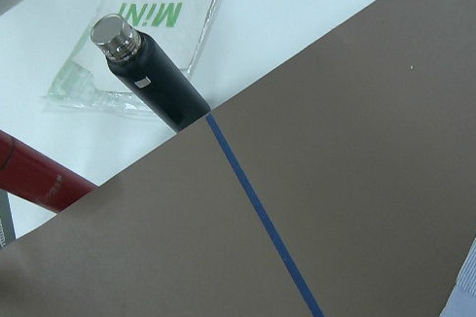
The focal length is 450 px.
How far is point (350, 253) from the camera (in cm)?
48.3
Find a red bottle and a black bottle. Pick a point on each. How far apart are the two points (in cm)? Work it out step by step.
Red bottle: pixel (21, 171), depth ≈ 57.8 cm
Black bottle: pixel (136, 59), depth ≈ 58.1 cm
Offset across the image ≈ 20.5 cm
Depth offset = 58.1 - 57.8 = 0.3 cm
Straight-line distance = √(offset across the image² + depth offset²) = √(20.5² + 0.3²) = 20.5 cm
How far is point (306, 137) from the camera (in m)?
0.564
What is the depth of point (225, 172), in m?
0.573
